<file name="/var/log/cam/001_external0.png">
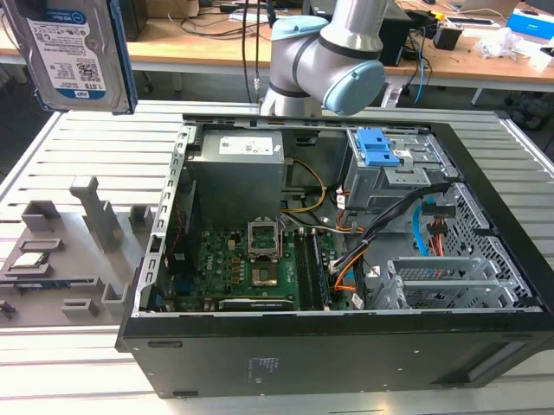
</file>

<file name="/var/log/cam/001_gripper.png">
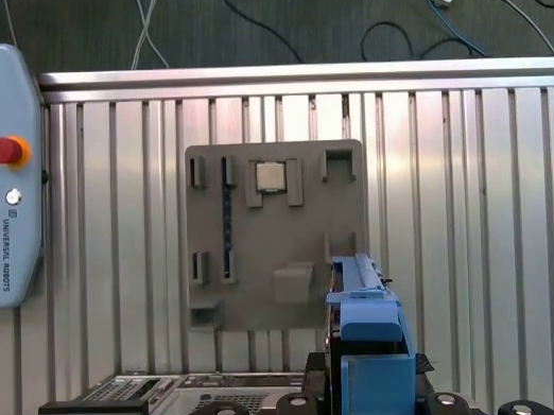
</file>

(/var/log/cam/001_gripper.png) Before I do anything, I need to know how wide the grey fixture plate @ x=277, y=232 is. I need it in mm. 208
